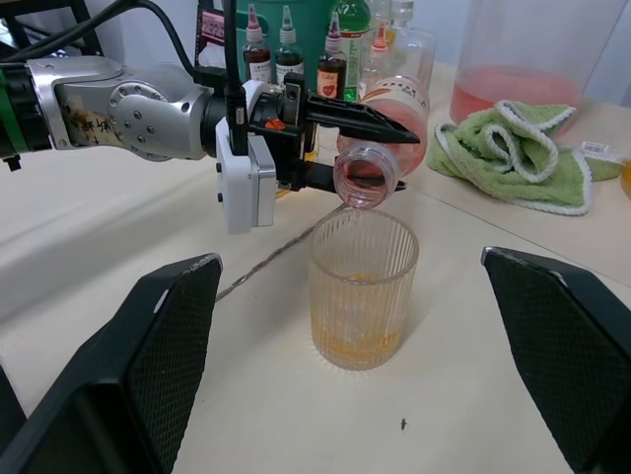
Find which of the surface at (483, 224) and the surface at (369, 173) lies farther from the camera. The surface at (483, 224)
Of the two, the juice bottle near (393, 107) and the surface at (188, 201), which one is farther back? The surface at (188, 201)
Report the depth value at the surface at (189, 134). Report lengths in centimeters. 25.0 centimeters
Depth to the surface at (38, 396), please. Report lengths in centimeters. 25.7 centimeters
